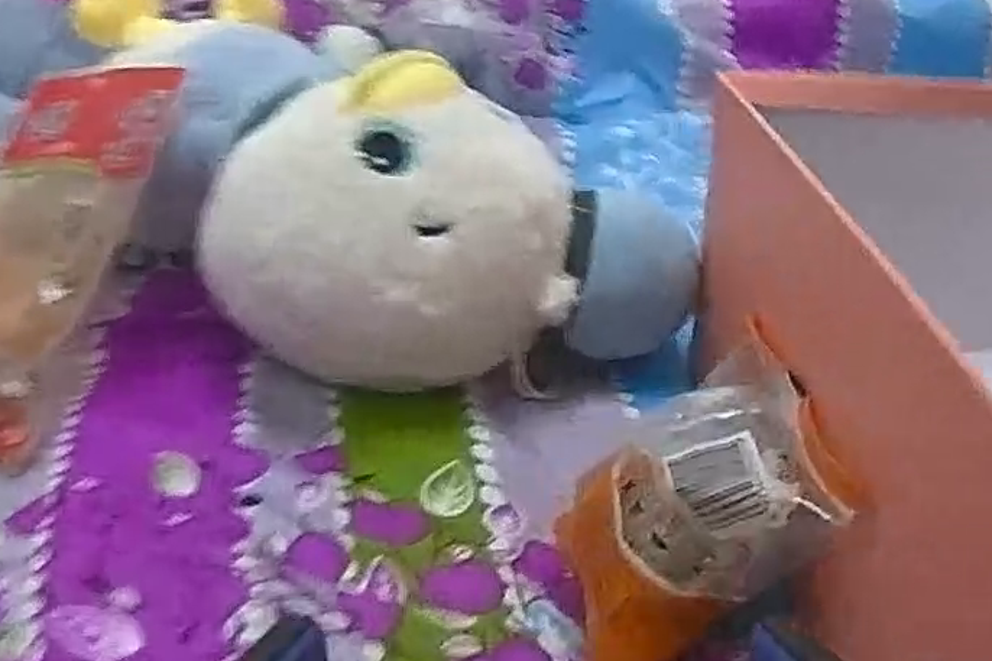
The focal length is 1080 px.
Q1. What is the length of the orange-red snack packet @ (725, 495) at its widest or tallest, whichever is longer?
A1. 0.084 meters

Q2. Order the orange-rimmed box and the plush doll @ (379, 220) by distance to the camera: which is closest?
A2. the plush doll

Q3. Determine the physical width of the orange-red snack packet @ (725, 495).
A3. 0.053 meters

